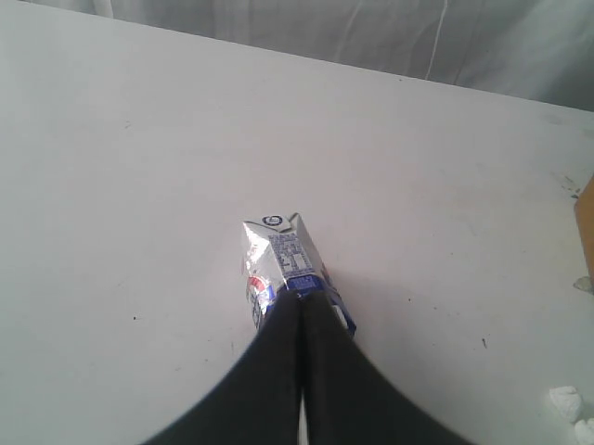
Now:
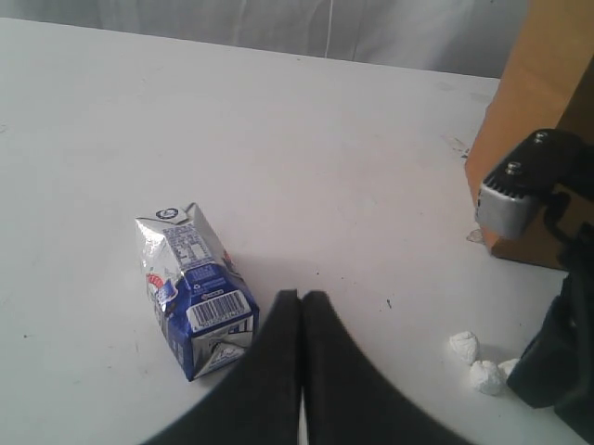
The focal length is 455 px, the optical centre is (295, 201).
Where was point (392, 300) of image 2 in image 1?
[487, 340]
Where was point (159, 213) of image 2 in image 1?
[265, 219]
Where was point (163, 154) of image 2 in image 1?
[265, 162]
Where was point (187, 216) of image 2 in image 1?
[291, 225]
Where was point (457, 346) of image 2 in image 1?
[558, 400]
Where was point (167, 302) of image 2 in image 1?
[267, 306]
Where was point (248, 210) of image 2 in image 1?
[342, 226]
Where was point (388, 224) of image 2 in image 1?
[487, 259]
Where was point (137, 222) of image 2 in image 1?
[244, 226]
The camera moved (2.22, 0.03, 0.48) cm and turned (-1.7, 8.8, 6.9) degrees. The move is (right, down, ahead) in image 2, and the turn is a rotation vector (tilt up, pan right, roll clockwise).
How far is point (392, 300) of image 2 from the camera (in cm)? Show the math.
Match in image 1: (487, 340)
Lens distortion: small
Corrected for the turn = (487, 340) rotated by (1.7, -8.8, -6.9) degrees = (421, 300)
Parallax in x = 421 - 392 = 29 px
Pixels from centre = 421 - 295 = 126 px
Depth = (focal length · move right - pixels from centre · move ahead) / parallax = (455 · 2.22 - 126 · 0.48) / 29 = (1010.1 - 60.48) / 29 = 949.62 / 29 = 32.7 cm
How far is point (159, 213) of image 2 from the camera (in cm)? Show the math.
Match in image 1: (265, 219)
Lens distortion: small
Corrected for the turn = (265, 219) rotated by (1.7, -8.8, -6.9) degrees = (195, 214)
Parallax in x = 195 - 159 = 36 px
Pixels from centre = 195 - 295 = -100 px
Depth = (focal length · move right - pixels from centre · move ahead) / parallax = (455 · 2.22 - (-100) · 0.48) / 36 = (1010.1 - (-48)) / 36 = 1058.1 / 36 = 29.4 cm
